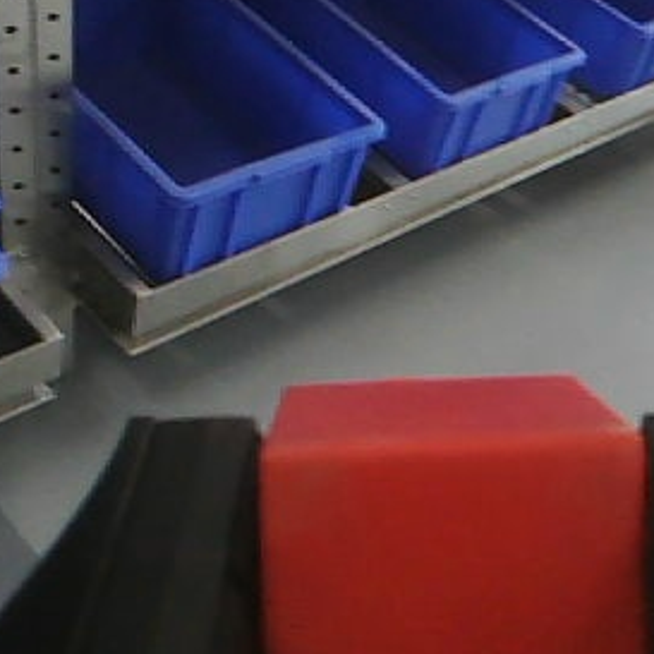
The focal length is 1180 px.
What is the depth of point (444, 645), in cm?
10.0
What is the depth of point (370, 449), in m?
0.101
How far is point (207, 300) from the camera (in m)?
1.526
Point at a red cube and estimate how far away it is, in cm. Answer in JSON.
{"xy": [456, 523], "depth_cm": 10.0}
